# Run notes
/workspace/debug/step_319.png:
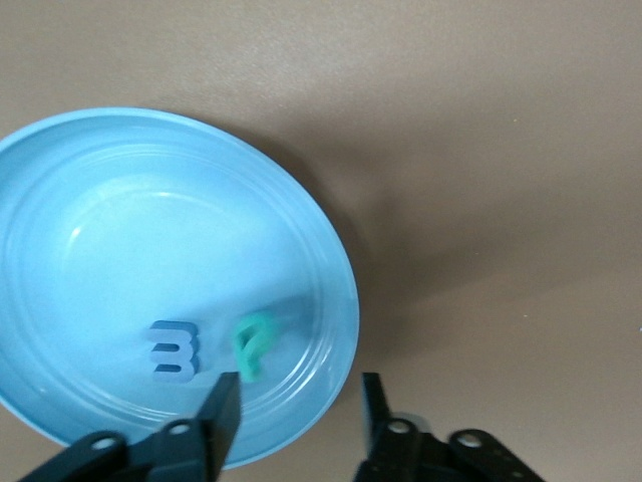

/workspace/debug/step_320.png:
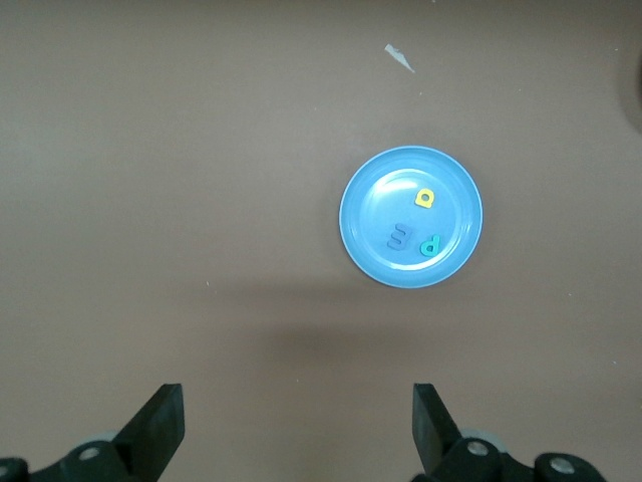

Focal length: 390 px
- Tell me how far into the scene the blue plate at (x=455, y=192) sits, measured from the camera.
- Roughly 0.544m
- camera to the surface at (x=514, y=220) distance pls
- Roughly 0.557m
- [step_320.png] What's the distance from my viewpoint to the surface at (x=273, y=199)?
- Roughly 0.566m
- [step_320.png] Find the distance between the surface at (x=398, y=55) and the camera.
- Roughly 0.540m
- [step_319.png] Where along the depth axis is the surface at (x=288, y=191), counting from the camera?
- Roughly 0.170m
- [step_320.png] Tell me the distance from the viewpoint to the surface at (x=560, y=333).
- Roughly 0.571m
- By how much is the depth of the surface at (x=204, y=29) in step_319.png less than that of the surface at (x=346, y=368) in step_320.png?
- 0.419m
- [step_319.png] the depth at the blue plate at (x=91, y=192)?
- Roughly 0.181m
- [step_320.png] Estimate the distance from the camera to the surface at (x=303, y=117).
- Roughly 0.553m
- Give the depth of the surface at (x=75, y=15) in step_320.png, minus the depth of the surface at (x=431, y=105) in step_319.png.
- 0.370m
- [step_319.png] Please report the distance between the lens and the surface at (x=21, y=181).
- Roughly 0.175m
